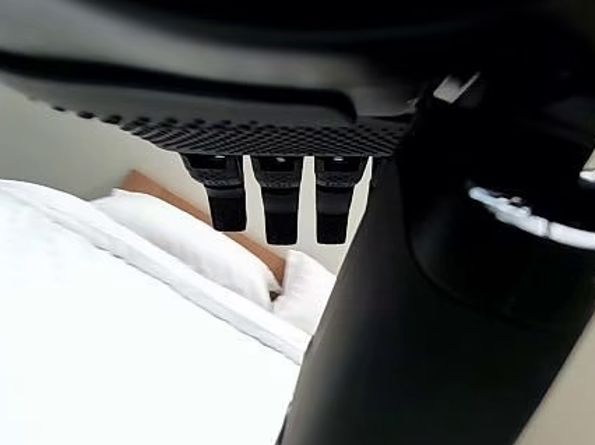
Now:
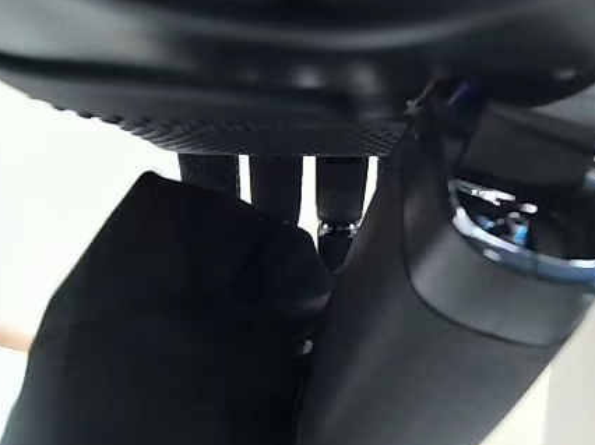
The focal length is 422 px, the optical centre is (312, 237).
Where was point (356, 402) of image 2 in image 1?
moved
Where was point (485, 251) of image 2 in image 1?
moved
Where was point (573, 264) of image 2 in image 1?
on the gripper
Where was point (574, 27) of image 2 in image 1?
on the gripper
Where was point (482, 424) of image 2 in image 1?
on the gripper
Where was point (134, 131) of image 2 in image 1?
on the gripper
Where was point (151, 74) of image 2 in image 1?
on the gripper
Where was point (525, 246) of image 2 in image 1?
on the gripper
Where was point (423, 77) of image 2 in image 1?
on the gripper
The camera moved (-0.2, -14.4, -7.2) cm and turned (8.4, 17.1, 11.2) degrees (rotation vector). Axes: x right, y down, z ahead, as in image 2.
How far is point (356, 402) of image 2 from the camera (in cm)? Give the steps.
Match in image 1: it moved, so can't triangulate
Depth ≈ 7.4 cm
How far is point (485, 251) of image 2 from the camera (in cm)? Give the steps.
Match in image 1: it moved, so can't triangulate
Depth ≈ 5.3 cm
